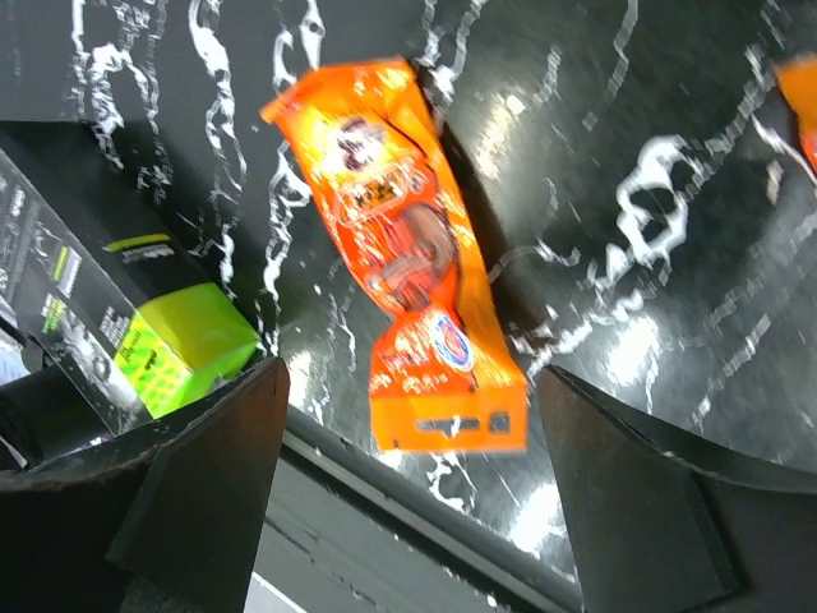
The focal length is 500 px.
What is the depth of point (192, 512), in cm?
8.8
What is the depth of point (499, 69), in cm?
18.7
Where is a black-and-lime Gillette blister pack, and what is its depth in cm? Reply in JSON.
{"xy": [100, 286], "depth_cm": 25.9}
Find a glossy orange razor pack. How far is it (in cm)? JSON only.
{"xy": [447, 383], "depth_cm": 20.8}
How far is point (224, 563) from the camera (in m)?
0.102
